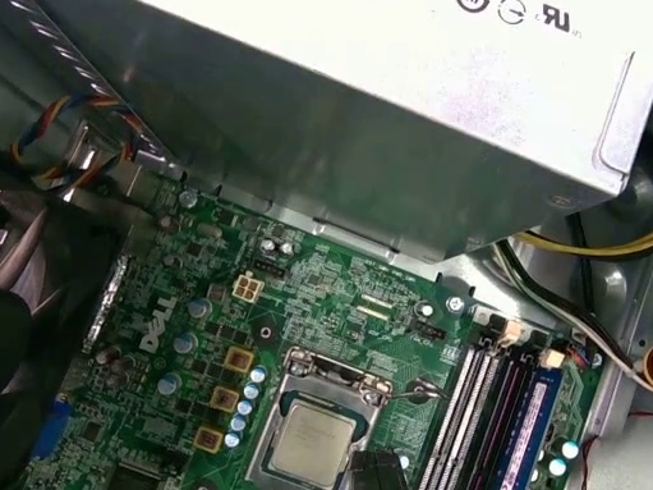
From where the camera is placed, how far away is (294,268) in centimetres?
23.6

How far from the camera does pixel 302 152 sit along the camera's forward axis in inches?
6.04

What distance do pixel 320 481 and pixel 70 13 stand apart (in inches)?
7.65

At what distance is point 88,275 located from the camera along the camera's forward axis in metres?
0.174

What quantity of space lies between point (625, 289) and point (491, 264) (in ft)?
0.238

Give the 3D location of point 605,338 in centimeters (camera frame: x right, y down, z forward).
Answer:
(12.9, 4.3, 22.6)

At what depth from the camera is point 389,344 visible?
233 mm

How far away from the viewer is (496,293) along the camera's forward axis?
0.805 ft

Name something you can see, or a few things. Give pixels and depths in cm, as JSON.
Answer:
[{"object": "green motherboard", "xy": [321, 293], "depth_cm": 23.5}, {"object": "big grey metal power box", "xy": [359, 87], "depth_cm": 9.8}]

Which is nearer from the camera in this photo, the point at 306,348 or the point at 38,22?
the point at 38,22

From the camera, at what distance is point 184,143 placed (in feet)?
0.658

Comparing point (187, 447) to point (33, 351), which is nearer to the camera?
point (33, 351)

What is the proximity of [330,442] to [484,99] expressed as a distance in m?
0.170

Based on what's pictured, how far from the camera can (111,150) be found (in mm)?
201

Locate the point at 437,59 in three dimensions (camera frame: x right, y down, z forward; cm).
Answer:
(2.2, -3.6, 9.9)

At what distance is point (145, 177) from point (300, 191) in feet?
0.232

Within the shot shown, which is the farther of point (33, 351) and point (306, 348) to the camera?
point (306, 348)

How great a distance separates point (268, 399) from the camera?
0.739 ft
